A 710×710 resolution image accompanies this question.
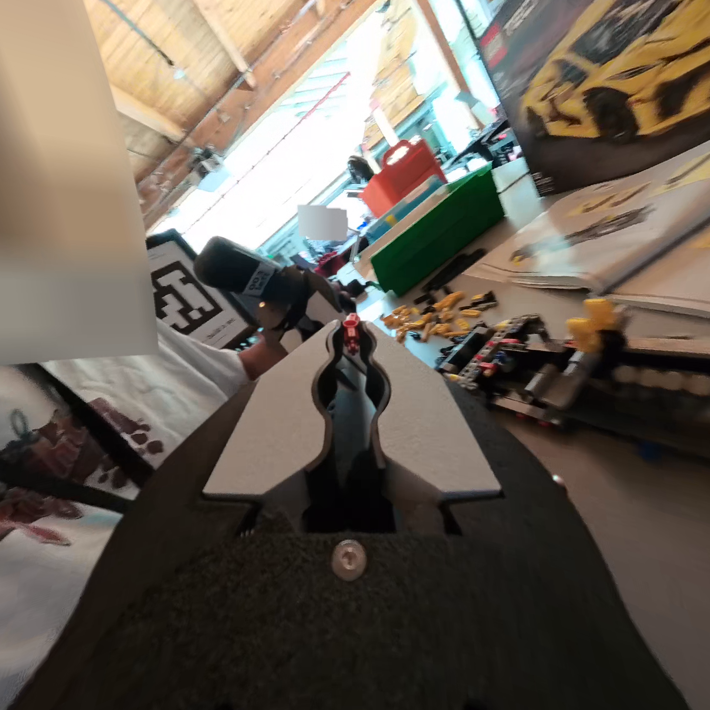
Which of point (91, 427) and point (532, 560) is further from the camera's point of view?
point (91, 427)

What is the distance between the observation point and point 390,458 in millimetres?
71

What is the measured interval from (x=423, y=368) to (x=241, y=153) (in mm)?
5989

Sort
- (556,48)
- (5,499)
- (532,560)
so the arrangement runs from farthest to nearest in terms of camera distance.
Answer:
(556,48) → (5,499) → (532,560)

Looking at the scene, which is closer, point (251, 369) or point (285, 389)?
point (285, 389)

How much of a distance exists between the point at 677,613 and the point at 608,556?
23 millimetres

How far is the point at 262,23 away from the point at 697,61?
536.0cm

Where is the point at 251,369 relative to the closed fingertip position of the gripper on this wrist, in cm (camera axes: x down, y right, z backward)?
(3.8, -16.5, -32.5)

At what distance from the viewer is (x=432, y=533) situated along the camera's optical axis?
5.6cm

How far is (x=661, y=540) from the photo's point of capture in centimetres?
12.0

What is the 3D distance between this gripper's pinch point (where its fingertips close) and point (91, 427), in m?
0.24

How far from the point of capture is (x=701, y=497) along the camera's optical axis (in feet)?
0.40

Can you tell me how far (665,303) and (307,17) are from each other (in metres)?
5.79

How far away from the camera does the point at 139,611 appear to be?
4.4 cm

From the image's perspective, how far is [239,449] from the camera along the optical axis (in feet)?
0.24

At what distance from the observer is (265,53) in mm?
3883

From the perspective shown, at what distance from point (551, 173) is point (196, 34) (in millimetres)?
4736

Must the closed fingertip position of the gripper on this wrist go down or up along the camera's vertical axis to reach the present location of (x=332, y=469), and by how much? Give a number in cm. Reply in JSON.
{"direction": "down", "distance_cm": 11.5}

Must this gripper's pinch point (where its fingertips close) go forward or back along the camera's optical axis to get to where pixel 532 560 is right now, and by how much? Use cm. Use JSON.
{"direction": "back", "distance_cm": 9.9}

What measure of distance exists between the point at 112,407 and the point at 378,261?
466mm

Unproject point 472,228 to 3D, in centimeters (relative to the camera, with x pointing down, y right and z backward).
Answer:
(-24.8, 23.0, -58.4)

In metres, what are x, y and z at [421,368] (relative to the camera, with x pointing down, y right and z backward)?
(0.005, 0.023, -0.101)

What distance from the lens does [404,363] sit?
0.10 metres

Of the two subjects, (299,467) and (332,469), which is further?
(332,469)

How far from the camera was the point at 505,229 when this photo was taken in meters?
0.53

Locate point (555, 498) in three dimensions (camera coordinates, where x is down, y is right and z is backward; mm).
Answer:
(30, 42, -63)

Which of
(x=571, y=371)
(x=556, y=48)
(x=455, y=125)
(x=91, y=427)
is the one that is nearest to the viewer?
(x=571, y=371)
